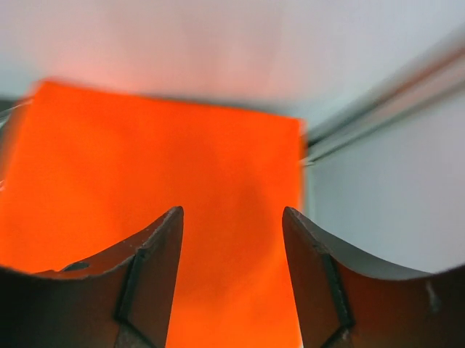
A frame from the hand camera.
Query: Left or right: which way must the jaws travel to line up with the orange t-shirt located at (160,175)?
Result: left
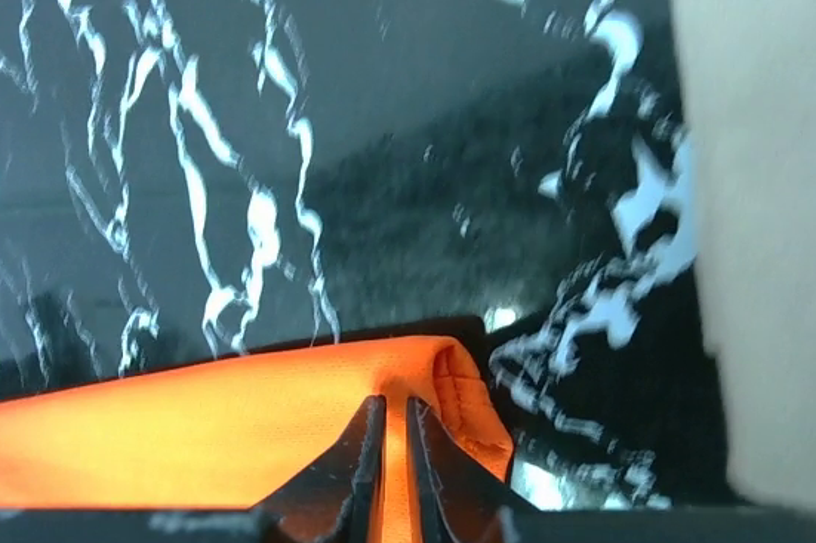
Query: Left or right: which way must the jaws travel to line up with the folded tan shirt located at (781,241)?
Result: right
